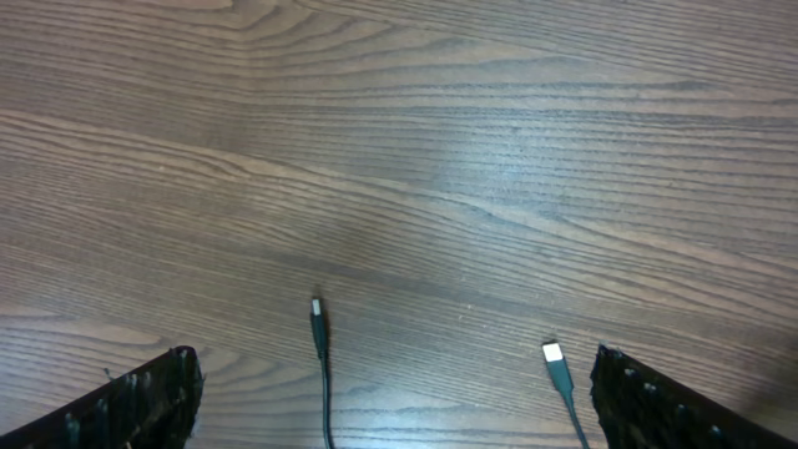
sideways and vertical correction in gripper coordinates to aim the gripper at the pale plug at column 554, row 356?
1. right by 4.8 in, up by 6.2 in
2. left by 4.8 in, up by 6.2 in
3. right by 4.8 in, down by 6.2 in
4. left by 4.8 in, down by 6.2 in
3. right by 4.8 in, down by 6.2 in
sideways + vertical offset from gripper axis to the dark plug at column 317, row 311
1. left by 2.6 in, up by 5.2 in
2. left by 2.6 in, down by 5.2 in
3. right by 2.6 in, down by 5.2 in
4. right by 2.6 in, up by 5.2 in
2. left by 2.6 in, down by 5.2 in
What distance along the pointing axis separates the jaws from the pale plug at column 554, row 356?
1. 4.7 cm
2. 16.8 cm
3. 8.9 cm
2. 16.8 cm
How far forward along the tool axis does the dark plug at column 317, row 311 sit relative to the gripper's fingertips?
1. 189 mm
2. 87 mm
1. 189 mm
